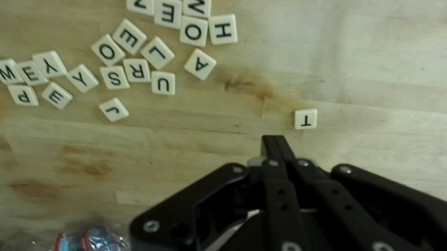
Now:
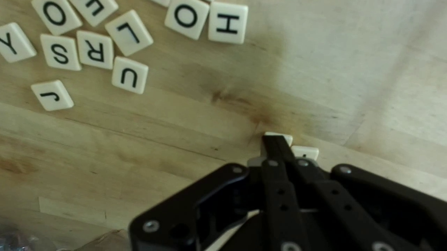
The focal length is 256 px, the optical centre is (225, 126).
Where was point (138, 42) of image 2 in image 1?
[164, 58]
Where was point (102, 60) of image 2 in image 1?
[142, 76]
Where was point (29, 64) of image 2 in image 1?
[95, 90]
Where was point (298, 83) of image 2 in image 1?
[286, 61]
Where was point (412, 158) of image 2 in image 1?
[398, 100]
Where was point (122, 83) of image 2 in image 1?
[159, 89]
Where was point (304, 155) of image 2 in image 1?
[306, 117]
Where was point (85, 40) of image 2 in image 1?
[129, 65]
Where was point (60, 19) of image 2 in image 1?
[111, 55]
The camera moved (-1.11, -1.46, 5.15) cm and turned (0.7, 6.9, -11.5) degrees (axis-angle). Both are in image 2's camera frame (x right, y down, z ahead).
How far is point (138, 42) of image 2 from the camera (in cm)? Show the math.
In image 1: (164, 58)
Lens distortion: small
Corrected for the turn = (164, 58) rotated by (-0.7, -6.9, 11.5) degrees = (146, 45)
Shift in x = 146 - 138 = 8 px, too small to triangulate
Depth ≈ 13.9 cm
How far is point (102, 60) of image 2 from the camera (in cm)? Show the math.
In image 1: (142, 76)
Lens distortion: small
Corrected for the turn = (142, 76) rotated by (-0.7, -6.9, 11.5) degrees = (119, 58)
Shift in x = 119 - 102 = 17 px
Pixels from centre = 119 - 225 = -106 px
Depth = (focal length * move right - pixels from centre * move ahead) / shift = (256 * (-1.11) - (-106) * 5.15) / 17 = (-284.16 - (-545.9)) / 17 = 261.74 / 17 = 15.4 cm
